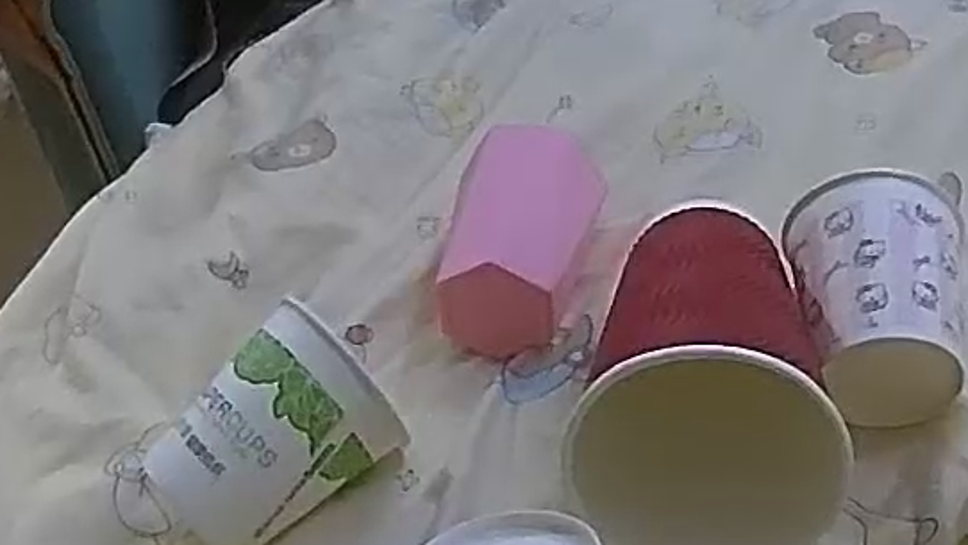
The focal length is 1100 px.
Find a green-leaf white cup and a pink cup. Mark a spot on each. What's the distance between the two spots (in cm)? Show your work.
Green-leaf white cup: at (270, 435), depth ≈ 36.0 cm
Pink cup: at (517, 238), depth ≈ 43.3 cm
Offset in the image plane ≈ 10.8 cm
Depth offset = 43.3 − 36.0 = 7.3 cm
Total distance = √(offset in the image plane² + depth offset²) = √(10.8² + 7.3²) = 13.0 cm
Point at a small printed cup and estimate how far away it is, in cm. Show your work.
Position in the image: (883, 292)
Edges: (852, 171), (927, 421)
Size in pixels = √((927 − 852)² + (421 − 171)²) = 261 px
Real size ≈ 9.2 cm
Distance from the camera = focal length × real size / size in pixels = 1100 × 9.2 / 261 = 38.8 cm
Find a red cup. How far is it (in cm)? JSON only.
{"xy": [708, 390], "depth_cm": 31.0}
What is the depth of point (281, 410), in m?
0.361
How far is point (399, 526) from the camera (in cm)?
37.8
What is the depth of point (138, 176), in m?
0.551
